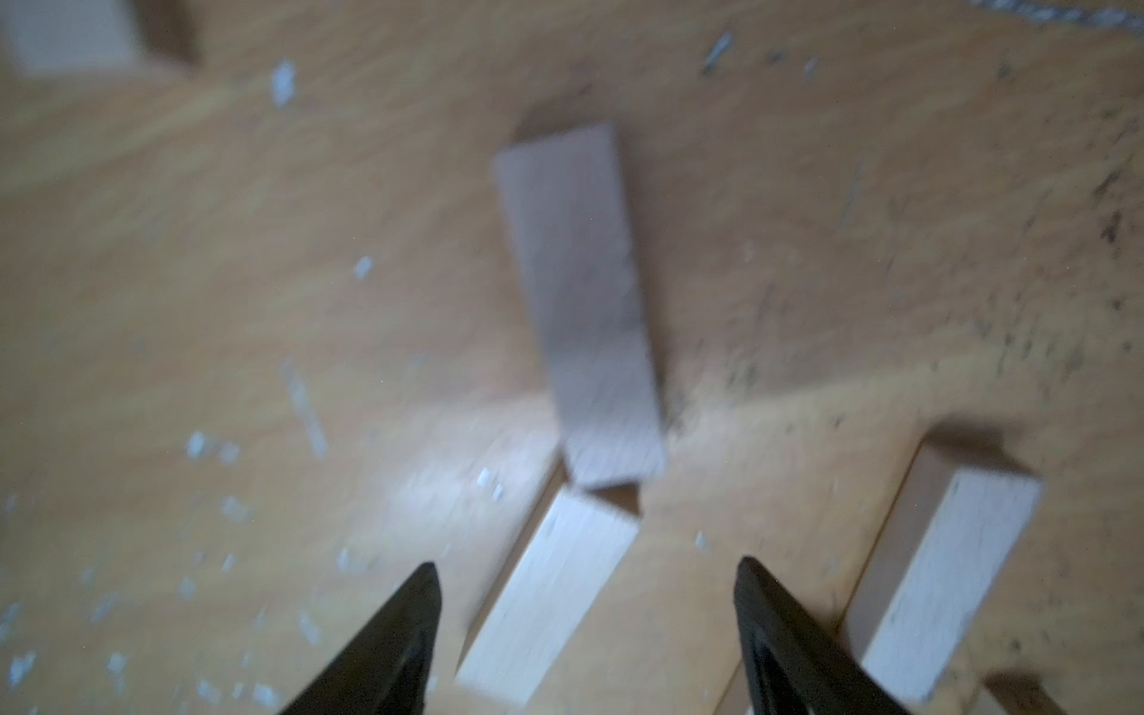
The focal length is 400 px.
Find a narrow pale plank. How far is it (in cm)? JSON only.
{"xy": [574, 232], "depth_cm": 9.7}
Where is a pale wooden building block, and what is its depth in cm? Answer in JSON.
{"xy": [578, 534], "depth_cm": 12.5}
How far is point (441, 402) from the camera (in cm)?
12.6
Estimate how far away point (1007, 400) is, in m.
0.122
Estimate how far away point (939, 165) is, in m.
0.103
